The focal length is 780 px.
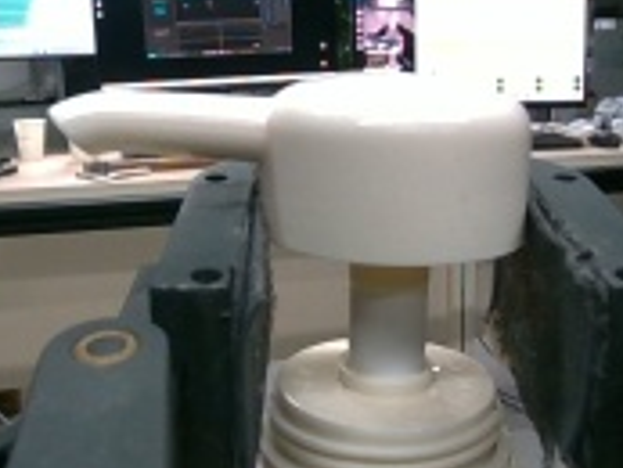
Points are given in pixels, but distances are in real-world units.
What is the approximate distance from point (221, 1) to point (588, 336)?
6.141 feet

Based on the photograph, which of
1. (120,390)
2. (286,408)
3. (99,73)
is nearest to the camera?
(120,390)

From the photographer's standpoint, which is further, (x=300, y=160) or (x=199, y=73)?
(x=199, y=73)

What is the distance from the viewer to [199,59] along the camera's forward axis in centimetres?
186.8

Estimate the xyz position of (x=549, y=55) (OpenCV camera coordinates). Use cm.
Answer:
(58.3, -43.7, 187.8)

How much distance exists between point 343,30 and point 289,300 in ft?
2.241

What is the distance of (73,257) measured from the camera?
5.158ft

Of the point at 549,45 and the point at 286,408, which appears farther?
the point at 549,45

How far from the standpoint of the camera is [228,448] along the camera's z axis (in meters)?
0.079

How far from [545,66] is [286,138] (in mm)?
1940

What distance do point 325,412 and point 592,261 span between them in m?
0.031

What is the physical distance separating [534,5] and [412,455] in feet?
6.310

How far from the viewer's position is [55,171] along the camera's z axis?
5.564 ft

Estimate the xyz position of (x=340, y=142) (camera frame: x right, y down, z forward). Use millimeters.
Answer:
(3, -9, 74)

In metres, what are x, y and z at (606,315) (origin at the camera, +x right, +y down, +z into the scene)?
(0.028, 0.008, 0.074)

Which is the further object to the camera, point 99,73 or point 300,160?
point 99,73

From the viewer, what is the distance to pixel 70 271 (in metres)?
1.579

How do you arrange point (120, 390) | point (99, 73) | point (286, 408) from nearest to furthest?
1. point (120, 390)
2. point (286, 408)
3. point (99, 73)

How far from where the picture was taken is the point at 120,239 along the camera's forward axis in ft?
5.193

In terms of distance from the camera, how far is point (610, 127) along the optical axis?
188.0cm

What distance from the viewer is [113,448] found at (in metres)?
0.060

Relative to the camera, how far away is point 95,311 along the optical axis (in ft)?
5.282
